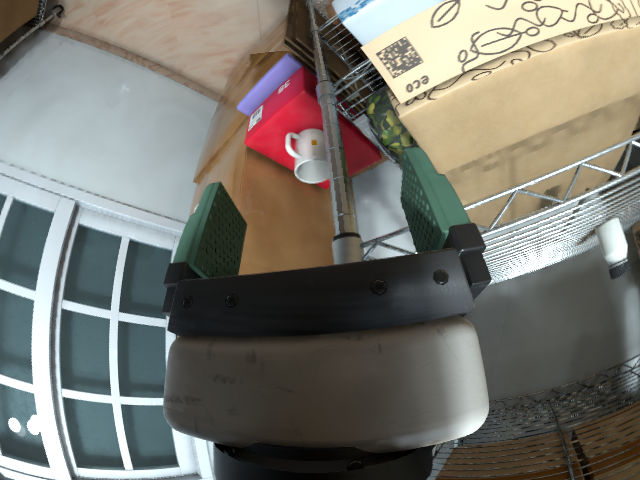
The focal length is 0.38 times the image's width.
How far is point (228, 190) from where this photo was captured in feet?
1.745

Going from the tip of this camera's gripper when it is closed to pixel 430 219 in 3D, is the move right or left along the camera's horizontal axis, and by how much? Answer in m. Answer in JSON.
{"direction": "right", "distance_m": 0.045}

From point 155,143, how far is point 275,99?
759 millimetres

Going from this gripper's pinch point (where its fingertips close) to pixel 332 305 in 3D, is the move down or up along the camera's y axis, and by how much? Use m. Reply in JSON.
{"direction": "down", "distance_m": 0.045}

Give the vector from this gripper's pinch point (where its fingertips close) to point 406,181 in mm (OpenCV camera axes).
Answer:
(46, -2, -14)

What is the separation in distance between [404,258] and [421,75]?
0.207 meters

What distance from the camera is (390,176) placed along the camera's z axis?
33.58 inches

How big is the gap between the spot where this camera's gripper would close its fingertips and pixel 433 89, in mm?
170

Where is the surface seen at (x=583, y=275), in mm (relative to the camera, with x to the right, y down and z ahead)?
(671, 90, 347)

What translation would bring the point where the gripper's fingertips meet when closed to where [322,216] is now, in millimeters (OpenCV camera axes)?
(10, -38, 549)

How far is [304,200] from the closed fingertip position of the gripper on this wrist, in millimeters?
517

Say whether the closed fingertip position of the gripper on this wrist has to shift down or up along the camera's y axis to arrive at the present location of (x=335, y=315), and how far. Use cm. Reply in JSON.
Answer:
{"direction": "down", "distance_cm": 4.7}

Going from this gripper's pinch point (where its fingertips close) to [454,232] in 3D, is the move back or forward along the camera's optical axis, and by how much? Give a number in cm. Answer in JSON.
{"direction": "back", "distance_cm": 5.5}

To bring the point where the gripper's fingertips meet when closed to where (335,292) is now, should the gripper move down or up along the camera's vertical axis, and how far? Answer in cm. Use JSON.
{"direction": "down", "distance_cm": 4.2}

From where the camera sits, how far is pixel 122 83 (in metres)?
0.734

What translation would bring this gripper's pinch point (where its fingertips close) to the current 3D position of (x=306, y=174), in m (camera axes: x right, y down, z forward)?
(-0.027, -0.116, 0.390)

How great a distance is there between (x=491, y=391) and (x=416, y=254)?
0.699m

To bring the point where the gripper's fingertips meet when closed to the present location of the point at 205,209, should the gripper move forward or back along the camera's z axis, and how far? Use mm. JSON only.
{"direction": "back", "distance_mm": 21}

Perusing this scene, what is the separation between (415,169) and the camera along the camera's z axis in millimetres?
97

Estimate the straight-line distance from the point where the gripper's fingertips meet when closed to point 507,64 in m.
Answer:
0.217
